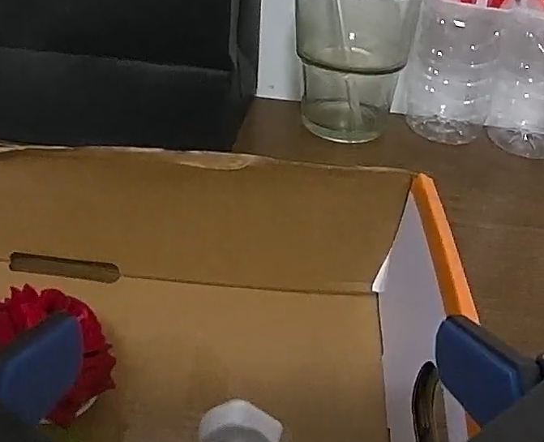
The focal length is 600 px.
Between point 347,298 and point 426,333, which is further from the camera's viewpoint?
point 347,298

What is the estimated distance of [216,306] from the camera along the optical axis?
27.9 centimetres

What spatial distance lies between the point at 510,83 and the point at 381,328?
0.741ft

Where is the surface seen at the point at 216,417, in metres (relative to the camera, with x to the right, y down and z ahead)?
(-0.019, 0.068, 0.201)

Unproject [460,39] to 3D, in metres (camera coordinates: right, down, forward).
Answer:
(0.127, -0.120, 0.378)

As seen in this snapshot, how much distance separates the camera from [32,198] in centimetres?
26.7

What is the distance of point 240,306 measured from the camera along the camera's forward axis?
27.9cm

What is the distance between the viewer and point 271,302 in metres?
0.282

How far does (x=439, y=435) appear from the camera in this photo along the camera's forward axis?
0.180 metres

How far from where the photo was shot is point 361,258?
10.85 inches

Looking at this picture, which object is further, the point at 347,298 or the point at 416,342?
the point at 347,298

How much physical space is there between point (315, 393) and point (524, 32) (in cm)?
27.7

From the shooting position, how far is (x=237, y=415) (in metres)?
0.199

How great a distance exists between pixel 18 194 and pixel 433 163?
267mm

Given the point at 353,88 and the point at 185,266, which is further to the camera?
the point at 353,88

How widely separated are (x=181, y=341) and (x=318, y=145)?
0.659ft

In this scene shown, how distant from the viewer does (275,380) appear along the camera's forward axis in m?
0.246

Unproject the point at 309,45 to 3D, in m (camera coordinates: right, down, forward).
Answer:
(0.025, -0.116, 0.389)

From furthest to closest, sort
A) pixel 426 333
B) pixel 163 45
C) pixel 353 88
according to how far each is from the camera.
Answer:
pixel 353 88, pixel 163 45, pixel 426 333

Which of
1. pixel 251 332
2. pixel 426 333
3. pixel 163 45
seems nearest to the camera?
pixel 426 333

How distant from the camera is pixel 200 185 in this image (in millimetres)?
257

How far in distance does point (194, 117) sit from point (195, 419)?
198 mm

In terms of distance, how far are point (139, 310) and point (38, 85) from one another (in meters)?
0.187
